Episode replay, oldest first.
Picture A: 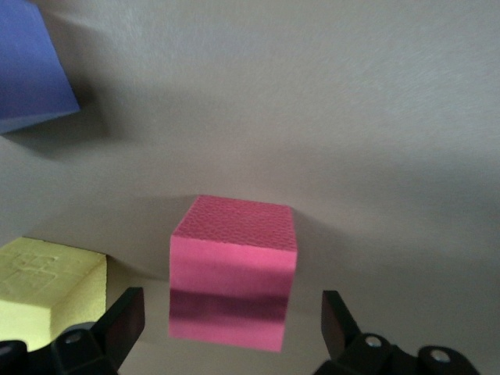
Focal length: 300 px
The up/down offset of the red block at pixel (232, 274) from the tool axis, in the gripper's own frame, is 28 millimetres up.
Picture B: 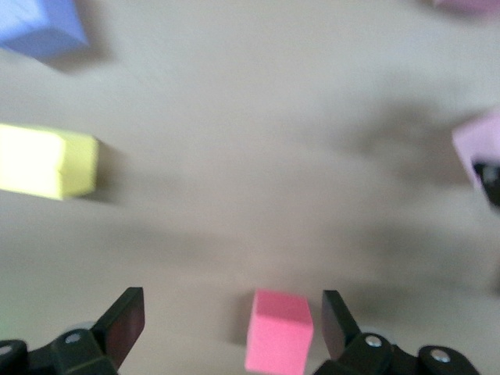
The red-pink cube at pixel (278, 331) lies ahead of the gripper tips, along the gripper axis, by 123 millimetres.
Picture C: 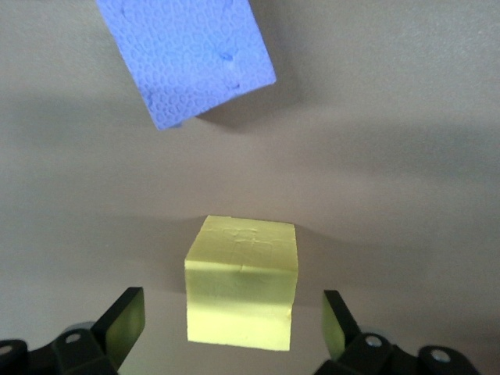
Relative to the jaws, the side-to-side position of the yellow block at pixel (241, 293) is 4 millimetres to the right.
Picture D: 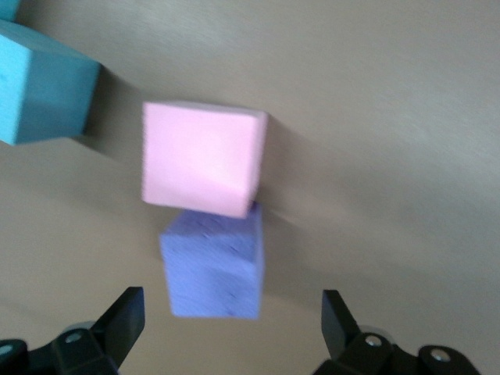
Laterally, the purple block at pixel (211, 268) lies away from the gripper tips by 16 millimetres to the left.
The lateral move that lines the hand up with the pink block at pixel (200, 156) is 19 millimetres to the left.
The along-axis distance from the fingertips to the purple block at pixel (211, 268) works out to 27 millimetres.
